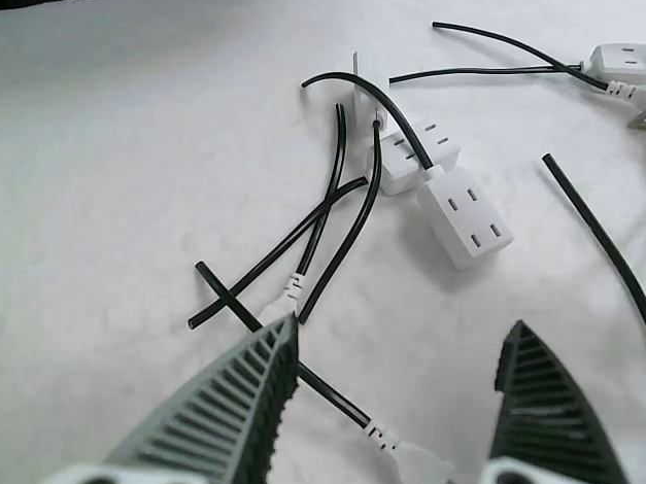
i need the depth for point (161,272) Somewhere near 22.6 centimetres.
In this picture, how far from the camera is the outlet socket seen at (625,61)? The outlet socket seen at (625,61) sits about 26.9 centimetres away.
Figure out whether point (201,192) or point (37,406) is nearer the camera. Point (37,406), it seems.
camera to point (147,185) distance pls I'd estimate 24.5 centimetres.
I need the actual distance from point (147,185) to the outlet socket seen at (625,61), not the on-screen one. My estimate is 27.6 centimetres.
Any idea how far point (546,243) is from point (37,406)? 24.2 centimetres
